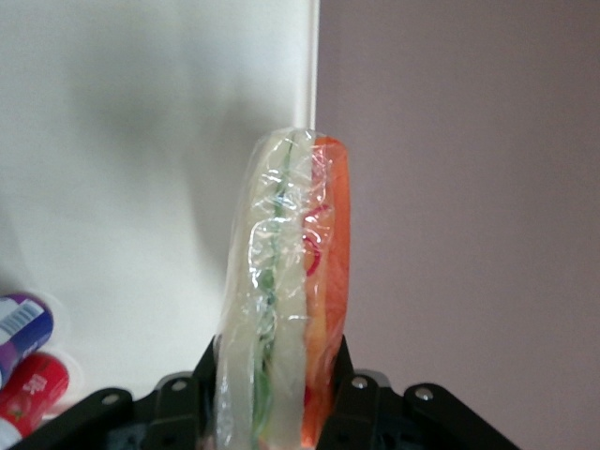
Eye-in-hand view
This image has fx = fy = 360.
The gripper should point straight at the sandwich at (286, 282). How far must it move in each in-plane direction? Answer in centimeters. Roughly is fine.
Jog 0 cm right and 4 cm up.
